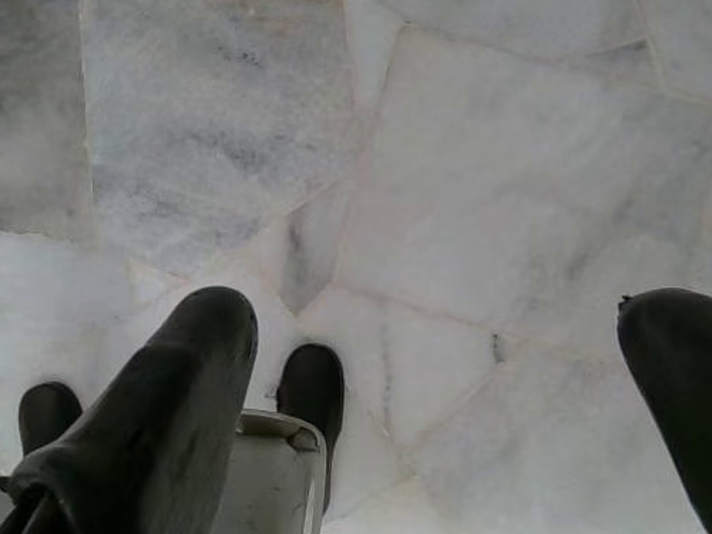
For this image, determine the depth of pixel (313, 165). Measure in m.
I'd estimate 0.644 m.
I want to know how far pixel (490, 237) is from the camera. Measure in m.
About 0.642 m.
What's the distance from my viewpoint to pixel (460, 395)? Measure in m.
Its depth is about 0.637 m.
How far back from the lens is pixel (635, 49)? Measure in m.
Its depth is about 0.646 m.
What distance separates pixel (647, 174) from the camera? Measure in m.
Close to 0.643 m.
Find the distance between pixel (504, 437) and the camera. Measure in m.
0.636 m from the camera.
